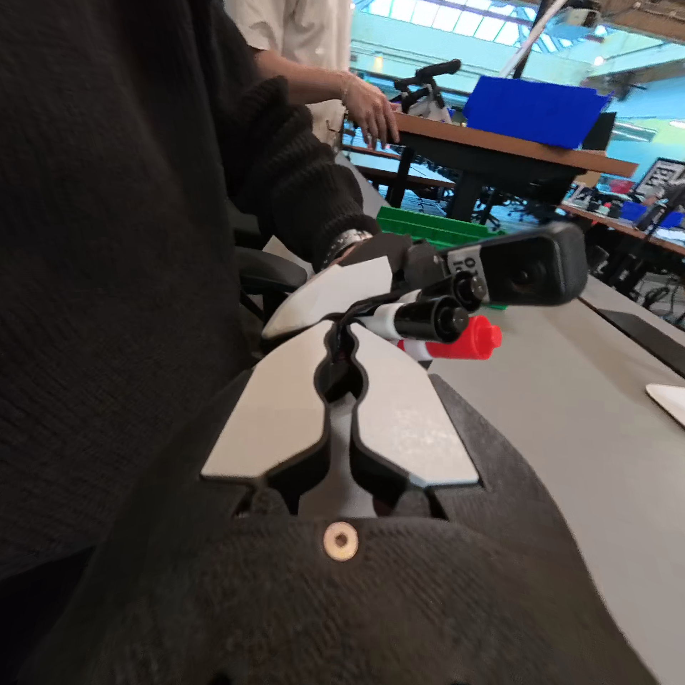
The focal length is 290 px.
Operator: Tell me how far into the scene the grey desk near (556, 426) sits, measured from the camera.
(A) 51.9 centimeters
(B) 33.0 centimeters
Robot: B
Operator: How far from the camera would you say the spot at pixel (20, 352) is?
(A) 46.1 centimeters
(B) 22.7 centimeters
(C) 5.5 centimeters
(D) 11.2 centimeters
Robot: D
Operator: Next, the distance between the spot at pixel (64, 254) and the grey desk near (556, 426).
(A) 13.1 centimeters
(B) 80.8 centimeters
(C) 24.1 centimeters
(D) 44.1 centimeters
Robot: D
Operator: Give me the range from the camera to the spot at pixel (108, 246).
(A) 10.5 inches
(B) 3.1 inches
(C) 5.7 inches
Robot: C
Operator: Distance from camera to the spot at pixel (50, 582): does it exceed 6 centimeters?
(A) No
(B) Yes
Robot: B
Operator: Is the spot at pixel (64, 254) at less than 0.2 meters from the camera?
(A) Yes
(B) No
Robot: A
